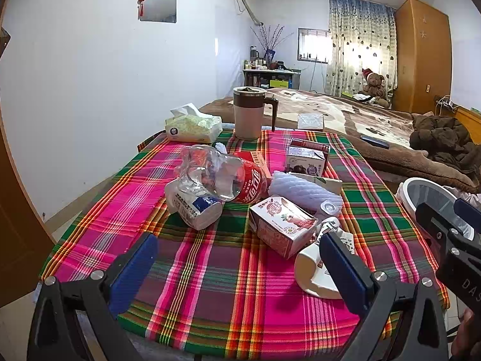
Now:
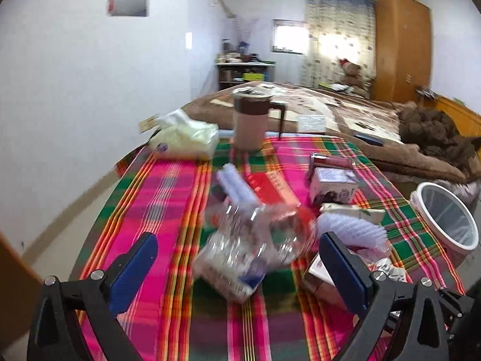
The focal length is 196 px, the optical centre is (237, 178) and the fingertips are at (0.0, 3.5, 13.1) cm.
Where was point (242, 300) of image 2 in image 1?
[195, 224]
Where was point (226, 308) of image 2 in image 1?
[185, 233]
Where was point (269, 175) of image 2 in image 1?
[251, 153]
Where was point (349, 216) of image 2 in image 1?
[302, 179]
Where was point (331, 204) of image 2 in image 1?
[292, 173]
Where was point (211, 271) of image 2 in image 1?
[177, 197]
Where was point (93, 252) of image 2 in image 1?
[104, 196]
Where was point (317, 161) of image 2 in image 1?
[294, 144]
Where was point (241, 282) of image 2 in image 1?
[194, 207]
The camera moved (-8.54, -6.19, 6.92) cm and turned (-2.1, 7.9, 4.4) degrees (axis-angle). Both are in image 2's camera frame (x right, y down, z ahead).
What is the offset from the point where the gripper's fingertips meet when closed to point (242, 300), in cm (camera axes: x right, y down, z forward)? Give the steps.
Match in image 1: (195, 224)
Lens distortion: too large to triangulate
Depth ≈ 15.9 cm
Right of the camera ≈ 0.5 cm
Down from the camera ≈ 11.4 cm
Offset = (right, down, depth) − fingertips = (0.5, 11.4, 15.9) − (0.0, 3.5, 13.1) = (0.5, 7.9, 2.8) cm
Between the fingers? no
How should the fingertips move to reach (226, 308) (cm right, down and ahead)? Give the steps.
Match in image 1: (185, 233)
Lens distortion: too large to triangulate
Depth ≈ 16.7 cm
Right of the camera ≈ -1.1 cm
Down from the camera ≈ 13.2 cm
Offset = (right, down, depth) − fingertips = (-1.1, 13.2, 16.7) − (0.0, 3.5, 13.1) = (-1.1, 9.7, 3.6) cm
Between the fingers? no
